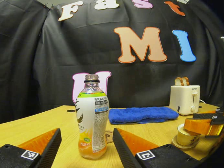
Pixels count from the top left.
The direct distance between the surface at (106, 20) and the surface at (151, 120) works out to 0.79 m.
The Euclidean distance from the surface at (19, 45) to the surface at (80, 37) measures 0.53 m.
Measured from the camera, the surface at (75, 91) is 0.72 m away.
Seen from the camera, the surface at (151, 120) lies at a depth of 0.39 m.
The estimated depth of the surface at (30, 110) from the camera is 0.62 m.
